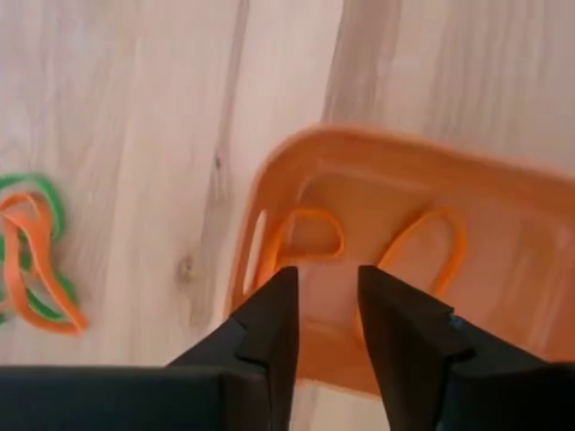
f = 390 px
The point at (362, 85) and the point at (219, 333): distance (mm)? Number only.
144
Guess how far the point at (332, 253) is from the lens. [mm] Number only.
186
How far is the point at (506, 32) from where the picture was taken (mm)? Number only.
170
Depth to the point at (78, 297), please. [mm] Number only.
202
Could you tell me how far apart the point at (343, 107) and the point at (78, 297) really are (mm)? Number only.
165
